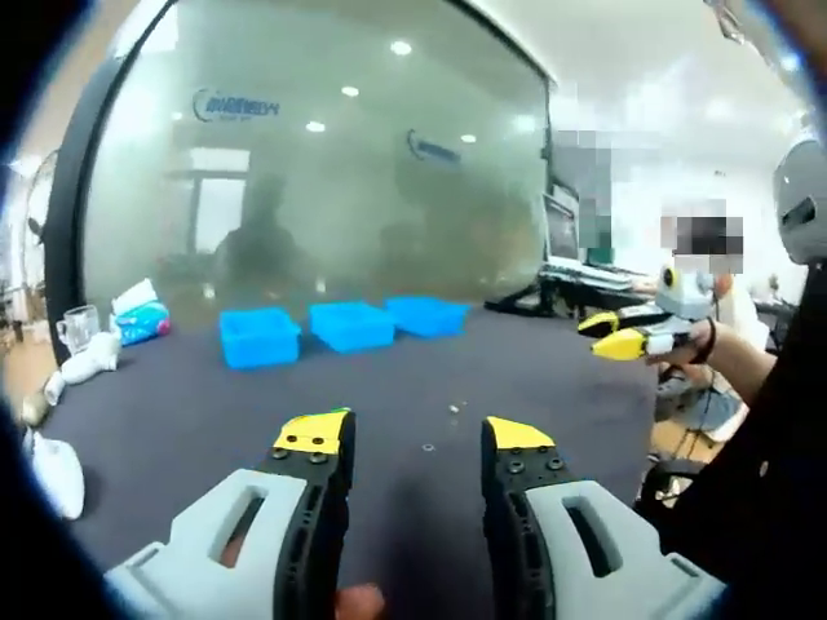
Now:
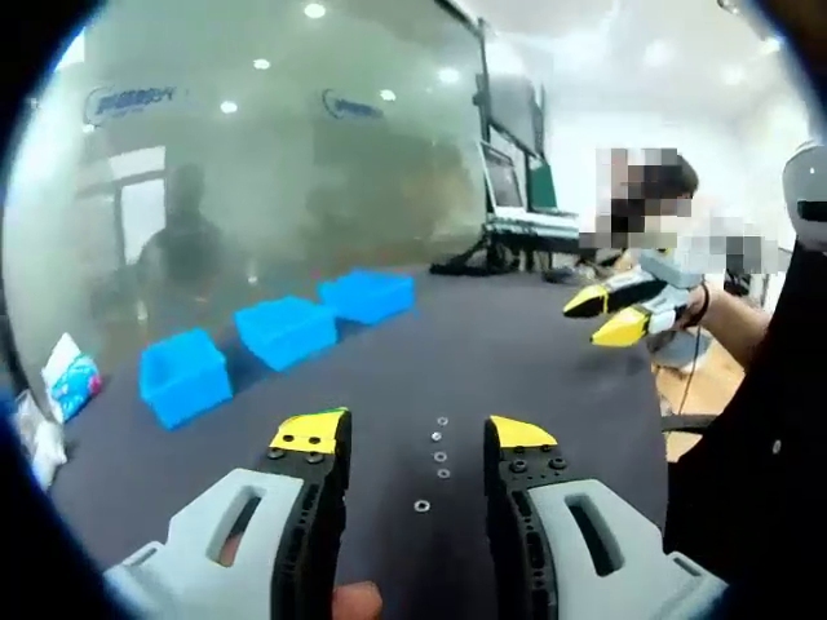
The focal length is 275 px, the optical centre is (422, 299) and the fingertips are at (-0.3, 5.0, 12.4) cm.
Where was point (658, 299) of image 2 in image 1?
[660, 324]
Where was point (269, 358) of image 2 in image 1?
[332, 342]
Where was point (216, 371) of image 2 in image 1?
[287, 337]
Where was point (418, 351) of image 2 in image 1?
[458, 361]
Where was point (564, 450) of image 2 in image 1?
[561, 451]
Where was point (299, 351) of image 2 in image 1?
[359, 343]
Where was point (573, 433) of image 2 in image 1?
[576, 448]
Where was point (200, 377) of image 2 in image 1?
[271, 339]
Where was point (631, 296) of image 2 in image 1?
[637, 322]
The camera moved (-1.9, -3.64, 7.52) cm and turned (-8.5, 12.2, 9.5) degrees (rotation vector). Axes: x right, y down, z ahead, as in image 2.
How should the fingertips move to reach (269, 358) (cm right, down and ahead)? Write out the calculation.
Same point in image 1: (332, 342)
Lens distortion: too large to triangulate
Depth ≈ 30.7 cm
Right of the camera ≈ -19.5 cm
Down from the camera ≈ 7.6 cm
Offset = (right, down, depth) − fingertips = (-19.5, 7.6, 30.7) − (-0.3, 5.0, 12.4) = (-19.2, 2.6, 18.3) cm
Is that point where the fingertips would close? no
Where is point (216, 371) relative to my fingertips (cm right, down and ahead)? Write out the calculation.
Same point in image 1: (287, 337)
Lens distortion: too large to triangulate
Depth ≈ 23.6 cm
Right of the camera ≈ -23.0 cm
Down from the camera ≈ 8.1 cm
Offset = (right, down, depth) − fingertips = (-23.0, 8.1, 23.6) − (-0.3, 5.0, 12.4) = (-22.7, 3.1, 11.2) cm
Is that point where the fingertips would close? no
